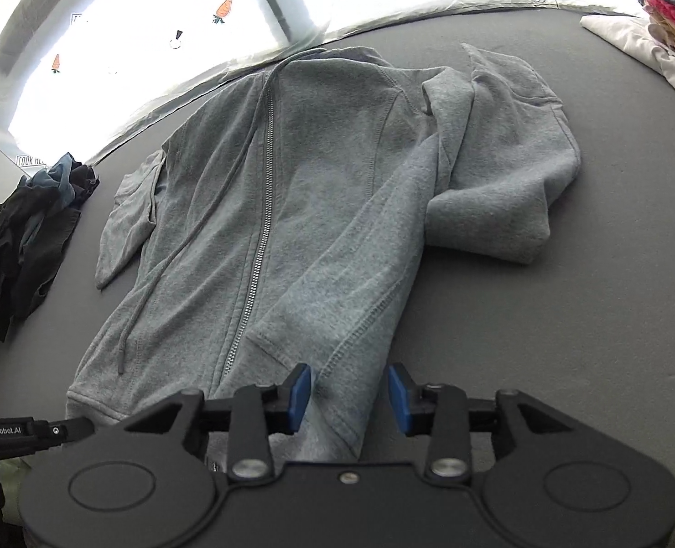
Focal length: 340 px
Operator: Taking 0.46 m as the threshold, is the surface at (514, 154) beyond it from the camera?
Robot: no
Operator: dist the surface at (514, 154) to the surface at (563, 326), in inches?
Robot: They're about 5.6 in apart.
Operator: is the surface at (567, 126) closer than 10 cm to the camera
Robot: no
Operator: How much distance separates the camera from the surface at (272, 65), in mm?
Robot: The surface at (272, 65) sits about 548 mm away.
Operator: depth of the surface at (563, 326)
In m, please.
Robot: 0.162 m or so.
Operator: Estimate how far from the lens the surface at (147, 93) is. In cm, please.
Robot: That's 64.0 cm.
